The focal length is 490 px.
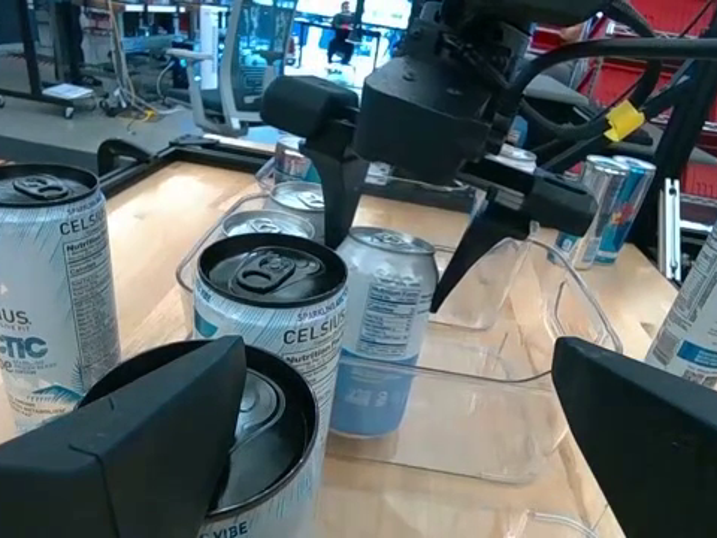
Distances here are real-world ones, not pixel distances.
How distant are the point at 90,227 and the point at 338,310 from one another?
0.15m

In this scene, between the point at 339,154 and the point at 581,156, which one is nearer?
the point at 339,154

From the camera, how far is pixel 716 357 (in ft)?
1.29

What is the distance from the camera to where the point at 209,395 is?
3.34 inches

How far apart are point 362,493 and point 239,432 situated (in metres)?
0.21

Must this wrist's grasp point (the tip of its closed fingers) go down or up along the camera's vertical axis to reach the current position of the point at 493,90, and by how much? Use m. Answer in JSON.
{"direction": "up", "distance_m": 0.107}

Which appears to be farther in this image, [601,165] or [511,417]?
[601,165]

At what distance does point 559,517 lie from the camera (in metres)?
0.29

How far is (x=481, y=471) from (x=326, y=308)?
21.1 cm

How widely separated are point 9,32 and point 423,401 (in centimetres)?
624.9

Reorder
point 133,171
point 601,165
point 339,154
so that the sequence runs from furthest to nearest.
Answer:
point 133,171 → point 601,165 → point 339,154

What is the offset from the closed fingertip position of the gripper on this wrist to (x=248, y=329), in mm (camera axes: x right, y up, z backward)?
(-48, 0, -54)

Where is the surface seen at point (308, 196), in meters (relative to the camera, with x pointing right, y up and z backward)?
(-0.036, 0.052, -0.348)

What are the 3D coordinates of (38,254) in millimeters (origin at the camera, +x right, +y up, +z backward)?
(-150, 7, -227)

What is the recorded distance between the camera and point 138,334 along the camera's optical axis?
0.39m

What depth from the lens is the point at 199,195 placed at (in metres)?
0.68

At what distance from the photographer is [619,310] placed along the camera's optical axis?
0.54 m

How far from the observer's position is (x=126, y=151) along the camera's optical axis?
0.71m

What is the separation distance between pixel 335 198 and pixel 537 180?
11.4 cm

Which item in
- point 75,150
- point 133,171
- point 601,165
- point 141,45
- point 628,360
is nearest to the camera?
point 628,360

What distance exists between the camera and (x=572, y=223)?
242 mm

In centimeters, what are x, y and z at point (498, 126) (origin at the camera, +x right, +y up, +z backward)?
(7.1, 7.3, -24.7)

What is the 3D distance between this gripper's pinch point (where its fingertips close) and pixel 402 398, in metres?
0.20

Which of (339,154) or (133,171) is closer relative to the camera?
(339,154)

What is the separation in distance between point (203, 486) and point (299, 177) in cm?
35.8

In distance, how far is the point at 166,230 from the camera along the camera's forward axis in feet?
1.85

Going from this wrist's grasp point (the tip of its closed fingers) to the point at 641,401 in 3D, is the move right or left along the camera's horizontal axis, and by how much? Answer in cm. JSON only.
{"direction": "right", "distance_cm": 3.6}
